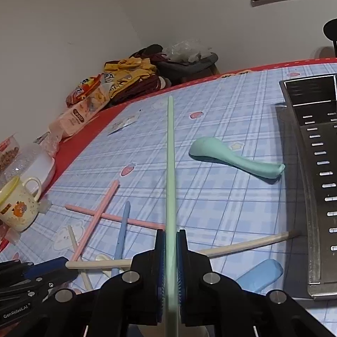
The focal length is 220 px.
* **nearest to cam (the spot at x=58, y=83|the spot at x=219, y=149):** the spot at x=219, y=149
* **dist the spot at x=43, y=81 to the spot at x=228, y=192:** 89 centimeters
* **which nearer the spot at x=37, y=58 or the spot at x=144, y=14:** the spot at x=37, y=58
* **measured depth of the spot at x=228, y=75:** 50 centimeters
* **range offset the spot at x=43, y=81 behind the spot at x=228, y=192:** 54 centimeters
